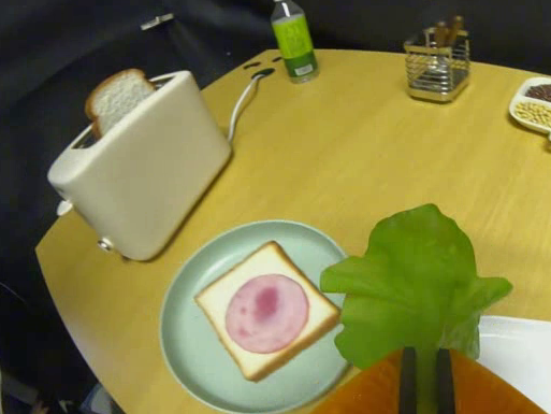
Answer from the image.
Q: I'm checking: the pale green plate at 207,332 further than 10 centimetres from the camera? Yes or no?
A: Yes.
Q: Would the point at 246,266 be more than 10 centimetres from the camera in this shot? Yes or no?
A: Yes.
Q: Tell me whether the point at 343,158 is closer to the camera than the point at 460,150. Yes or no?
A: No.
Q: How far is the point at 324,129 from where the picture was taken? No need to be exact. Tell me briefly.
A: 50 centimetres or so.
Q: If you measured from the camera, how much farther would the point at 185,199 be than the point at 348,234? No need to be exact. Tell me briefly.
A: Depth difference is 10 centimetres.
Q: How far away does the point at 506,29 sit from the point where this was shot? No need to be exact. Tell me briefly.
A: It's about 45 centimetres away.
